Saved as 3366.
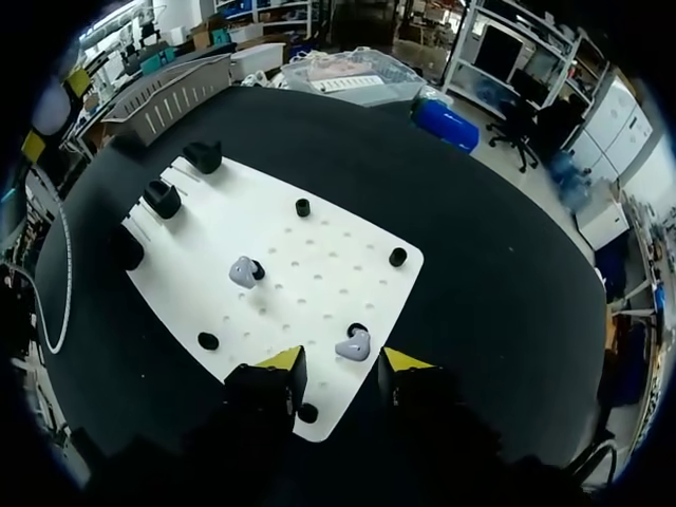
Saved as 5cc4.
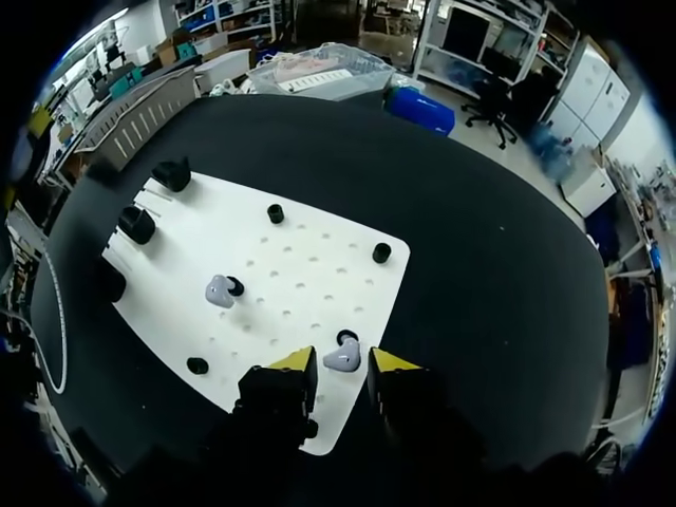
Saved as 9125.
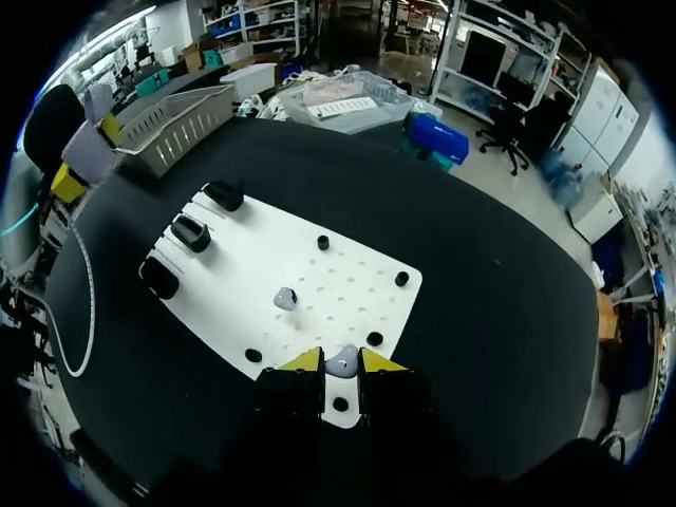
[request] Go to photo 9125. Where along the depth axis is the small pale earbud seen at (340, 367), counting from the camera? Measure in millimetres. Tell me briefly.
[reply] Its depth is about 112 mm.
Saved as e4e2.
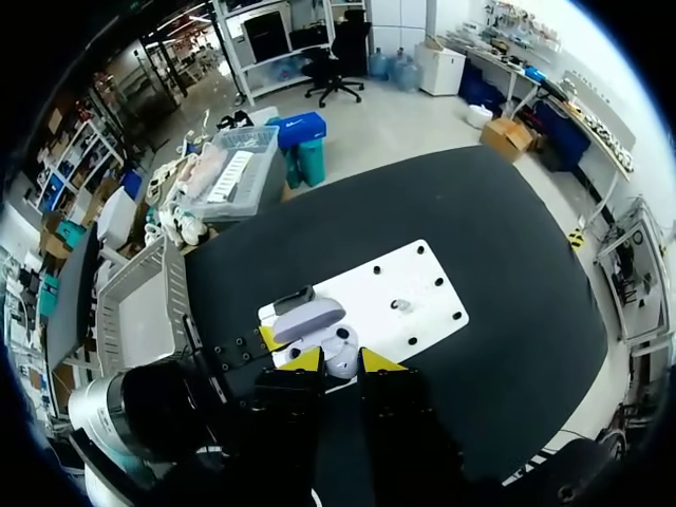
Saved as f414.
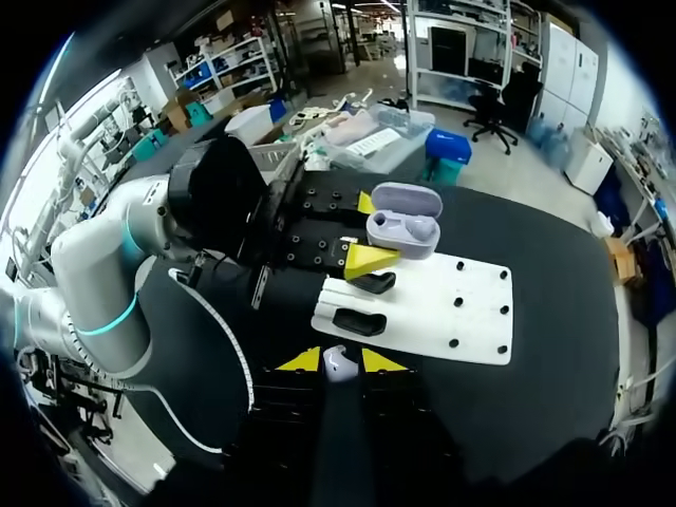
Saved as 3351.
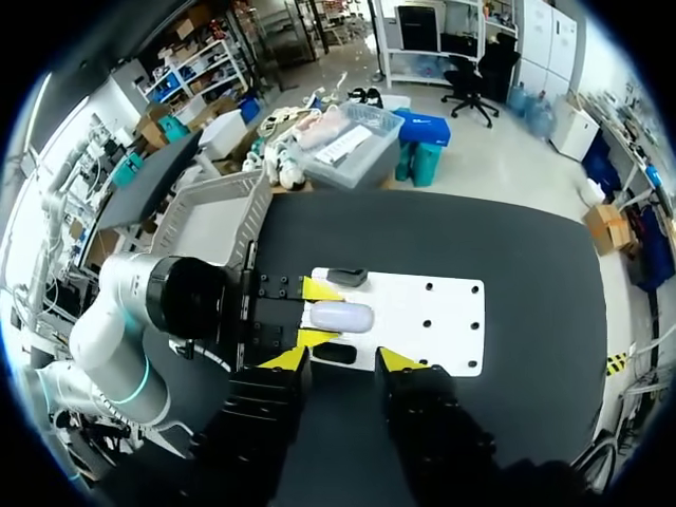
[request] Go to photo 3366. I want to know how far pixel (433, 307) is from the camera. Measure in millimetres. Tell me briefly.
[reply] Depth: 156 mm.
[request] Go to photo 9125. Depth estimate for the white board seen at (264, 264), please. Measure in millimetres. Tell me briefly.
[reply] 204 mm from the camera.
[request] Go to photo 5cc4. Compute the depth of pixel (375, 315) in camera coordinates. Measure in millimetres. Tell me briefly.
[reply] I'd estimate 137 mm.
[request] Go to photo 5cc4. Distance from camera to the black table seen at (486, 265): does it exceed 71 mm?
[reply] Yep.
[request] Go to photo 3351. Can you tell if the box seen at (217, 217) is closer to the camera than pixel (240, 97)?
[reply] Yep.
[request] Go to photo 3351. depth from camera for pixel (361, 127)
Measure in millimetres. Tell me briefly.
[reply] Depth: 719 mm.
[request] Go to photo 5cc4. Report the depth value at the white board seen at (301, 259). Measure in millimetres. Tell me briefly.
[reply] I'd say 149 mm.
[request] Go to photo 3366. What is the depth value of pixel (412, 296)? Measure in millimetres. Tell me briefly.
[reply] Estimated at 159 mm.
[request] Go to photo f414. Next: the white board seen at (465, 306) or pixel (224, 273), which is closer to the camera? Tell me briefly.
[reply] The white board seen at (465, 306) is closest.
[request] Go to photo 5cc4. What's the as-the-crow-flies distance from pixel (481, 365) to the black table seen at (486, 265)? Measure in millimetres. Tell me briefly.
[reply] Looks like 84 mm.
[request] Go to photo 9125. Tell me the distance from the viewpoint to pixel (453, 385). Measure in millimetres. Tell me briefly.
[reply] Somewhere near 166 mm.
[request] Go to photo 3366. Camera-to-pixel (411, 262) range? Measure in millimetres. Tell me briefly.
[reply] 162 mm or so.
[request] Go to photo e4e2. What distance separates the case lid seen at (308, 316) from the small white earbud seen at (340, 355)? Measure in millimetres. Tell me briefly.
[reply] Estimated: 29 mm.
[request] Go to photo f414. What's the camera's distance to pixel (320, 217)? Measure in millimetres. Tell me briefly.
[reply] About 173 mm.
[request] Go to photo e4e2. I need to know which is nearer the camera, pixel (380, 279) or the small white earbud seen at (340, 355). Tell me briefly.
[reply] the small white earbud seen at (340, 355)
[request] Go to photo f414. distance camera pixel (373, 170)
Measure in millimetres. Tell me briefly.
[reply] About 592 mm.
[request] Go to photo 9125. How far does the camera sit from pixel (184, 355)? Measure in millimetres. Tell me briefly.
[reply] 166 mm.
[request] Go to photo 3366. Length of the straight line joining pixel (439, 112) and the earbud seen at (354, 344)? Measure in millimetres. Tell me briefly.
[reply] Around 1211 mm, point to point.
